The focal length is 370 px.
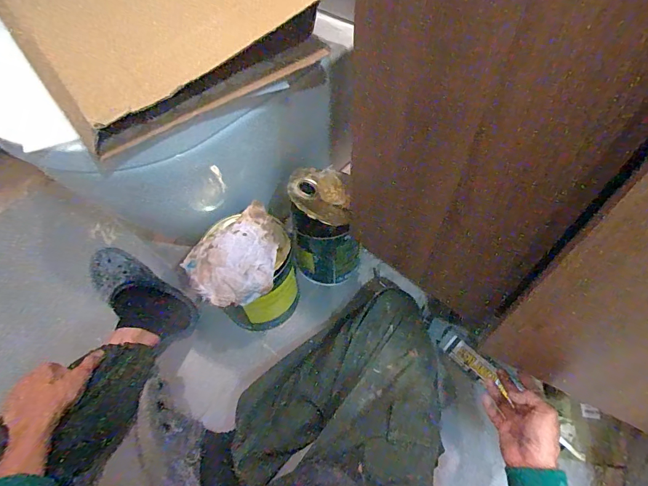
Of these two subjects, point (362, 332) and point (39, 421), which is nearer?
point (39, 421)

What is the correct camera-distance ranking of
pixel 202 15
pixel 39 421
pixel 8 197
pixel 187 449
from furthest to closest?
pixel 8 197
pixel 202 15
pixel 187 449
pixel 39 421

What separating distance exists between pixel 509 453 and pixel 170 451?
0.509 meters

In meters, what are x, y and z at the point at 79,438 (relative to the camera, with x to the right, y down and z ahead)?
(-0.341, 0.276, 0.559)

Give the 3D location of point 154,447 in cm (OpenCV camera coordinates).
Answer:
(-26.1, 32.1, 60.9)

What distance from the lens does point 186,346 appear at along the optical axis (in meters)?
0.764

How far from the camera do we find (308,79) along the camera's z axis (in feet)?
2.060

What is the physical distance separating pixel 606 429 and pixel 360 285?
0.546m

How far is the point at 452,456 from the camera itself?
25.94 inches

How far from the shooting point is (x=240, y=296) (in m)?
0.610

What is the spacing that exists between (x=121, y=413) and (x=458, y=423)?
582 mm

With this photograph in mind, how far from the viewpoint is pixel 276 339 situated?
791mm

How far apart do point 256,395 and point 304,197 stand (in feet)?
1.206

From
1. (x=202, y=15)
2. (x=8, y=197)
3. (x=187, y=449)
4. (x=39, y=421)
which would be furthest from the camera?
(x=8, y=197)

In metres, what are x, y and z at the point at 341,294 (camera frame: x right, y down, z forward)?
(0.042, 0.117, 0.827)

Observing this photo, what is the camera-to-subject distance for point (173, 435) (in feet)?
2.065

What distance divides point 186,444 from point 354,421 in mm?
278

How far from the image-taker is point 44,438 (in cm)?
52.6

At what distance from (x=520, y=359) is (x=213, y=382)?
59.3 centimetres

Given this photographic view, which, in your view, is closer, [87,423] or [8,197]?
[87,423]

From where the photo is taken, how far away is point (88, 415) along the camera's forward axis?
1.914ft

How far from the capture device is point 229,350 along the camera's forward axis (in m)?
0.778

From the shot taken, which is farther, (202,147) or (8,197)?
(8,197)
